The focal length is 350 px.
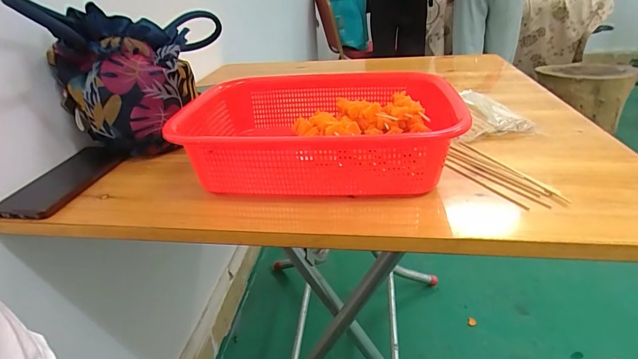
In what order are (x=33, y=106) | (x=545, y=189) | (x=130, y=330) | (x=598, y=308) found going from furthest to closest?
(x=598, y=308) > (x=130, y=330) > (x=33, y=106) > (x=545, y=189)

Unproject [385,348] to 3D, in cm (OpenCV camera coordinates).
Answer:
(19.6, 50.0, 102.7)

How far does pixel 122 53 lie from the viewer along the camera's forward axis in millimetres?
465

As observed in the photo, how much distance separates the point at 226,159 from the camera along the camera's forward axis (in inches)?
14.53

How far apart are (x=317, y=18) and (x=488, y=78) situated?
1.67m

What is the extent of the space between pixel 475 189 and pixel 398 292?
0.87 metres

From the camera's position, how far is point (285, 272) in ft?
4.14

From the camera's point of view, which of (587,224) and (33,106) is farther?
(33,106)

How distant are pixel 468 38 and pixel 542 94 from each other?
5.413 ft

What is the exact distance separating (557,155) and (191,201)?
45.5cm

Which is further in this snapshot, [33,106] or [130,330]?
[130,330]

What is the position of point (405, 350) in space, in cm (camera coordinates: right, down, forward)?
(26.0, 51.6, 104.6)

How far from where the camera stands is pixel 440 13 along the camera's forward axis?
2.06m

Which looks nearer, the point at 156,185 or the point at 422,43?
the point at 156,185

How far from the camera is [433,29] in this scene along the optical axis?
213.1cm

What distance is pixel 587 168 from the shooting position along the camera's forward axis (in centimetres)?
41.3

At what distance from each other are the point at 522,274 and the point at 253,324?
36.15 inches

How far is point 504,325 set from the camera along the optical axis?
103.1 cm

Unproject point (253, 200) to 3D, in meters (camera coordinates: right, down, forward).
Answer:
(-0.076, 0.025, 0.399)

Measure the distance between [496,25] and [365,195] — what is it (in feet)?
6.76

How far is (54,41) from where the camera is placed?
481 mm

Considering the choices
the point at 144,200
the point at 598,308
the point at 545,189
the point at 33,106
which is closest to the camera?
the point at 545,189

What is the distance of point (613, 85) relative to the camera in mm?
1778
